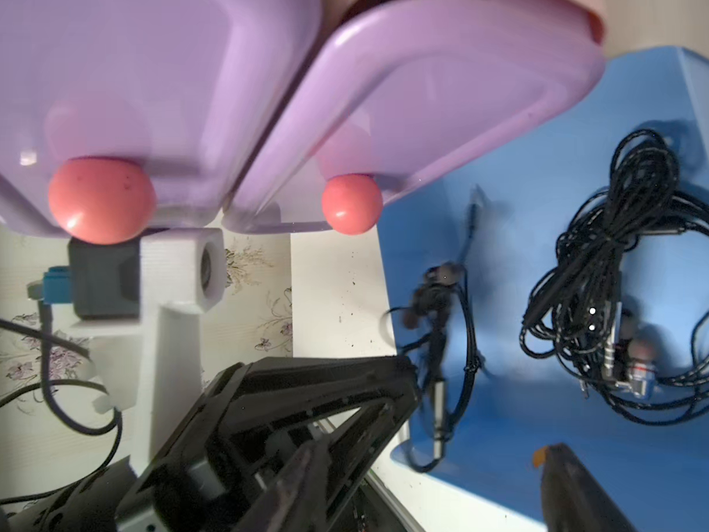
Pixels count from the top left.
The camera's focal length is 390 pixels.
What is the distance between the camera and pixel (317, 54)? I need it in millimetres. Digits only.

70

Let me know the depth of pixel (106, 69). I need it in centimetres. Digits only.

7.7

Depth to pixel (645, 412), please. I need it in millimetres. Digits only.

154

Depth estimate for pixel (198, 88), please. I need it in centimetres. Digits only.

8.0

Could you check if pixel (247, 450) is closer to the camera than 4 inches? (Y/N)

N

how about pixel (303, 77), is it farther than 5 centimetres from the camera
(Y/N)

Y

